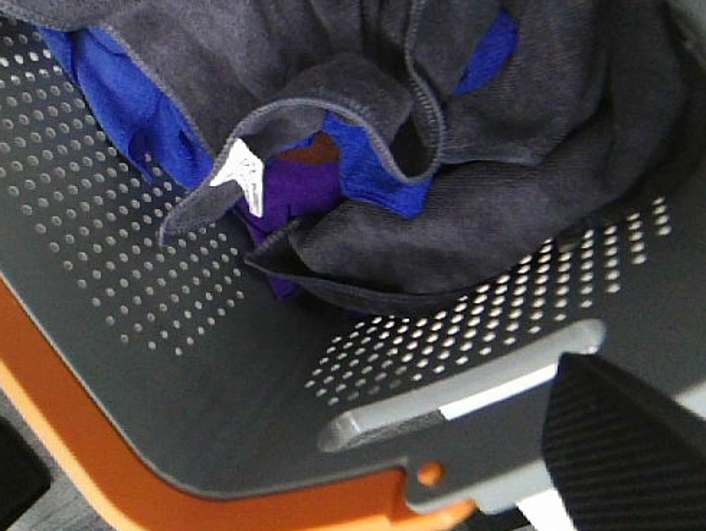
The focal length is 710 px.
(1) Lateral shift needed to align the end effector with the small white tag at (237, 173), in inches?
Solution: Left by 0.4 inches
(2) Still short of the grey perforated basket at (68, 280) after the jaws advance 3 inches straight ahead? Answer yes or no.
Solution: Yes
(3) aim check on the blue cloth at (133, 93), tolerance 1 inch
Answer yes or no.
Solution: No
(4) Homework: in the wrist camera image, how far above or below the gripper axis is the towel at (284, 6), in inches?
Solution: Up by 1.9 inches
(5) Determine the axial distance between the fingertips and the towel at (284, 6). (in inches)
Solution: About 8.9 inches
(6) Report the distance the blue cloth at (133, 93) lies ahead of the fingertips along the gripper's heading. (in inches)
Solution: About 10.9 inches
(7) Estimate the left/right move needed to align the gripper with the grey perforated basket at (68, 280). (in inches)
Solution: Left by 3.4 inches
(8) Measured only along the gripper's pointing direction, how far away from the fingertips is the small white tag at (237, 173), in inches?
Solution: About 6.8 inches
